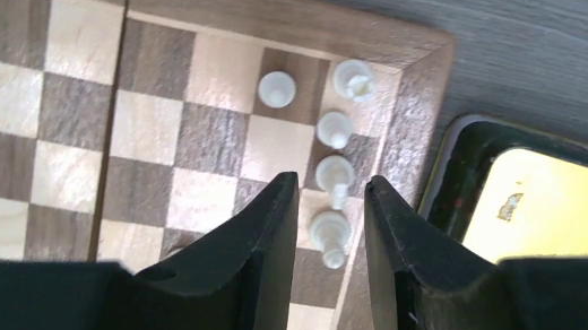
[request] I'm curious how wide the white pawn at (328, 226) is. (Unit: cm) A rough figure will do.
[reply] 2 centimeters
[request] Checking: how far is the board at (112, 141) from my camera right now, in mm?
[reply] 216 millimeters
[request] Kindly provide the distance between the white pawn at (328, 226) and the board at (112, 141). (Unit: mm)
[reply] 104 millimeters
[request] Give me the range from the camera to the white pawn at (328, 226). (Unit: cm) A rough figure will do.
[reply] 23 centimeters
